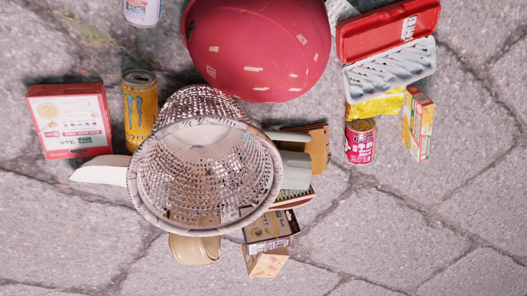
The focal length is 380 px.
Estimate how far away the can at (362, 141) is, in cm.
81.3
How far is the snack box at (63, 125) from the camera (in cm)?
65.0
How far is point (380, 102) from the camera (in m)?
0.737
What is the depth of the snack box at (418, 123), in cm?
81.5
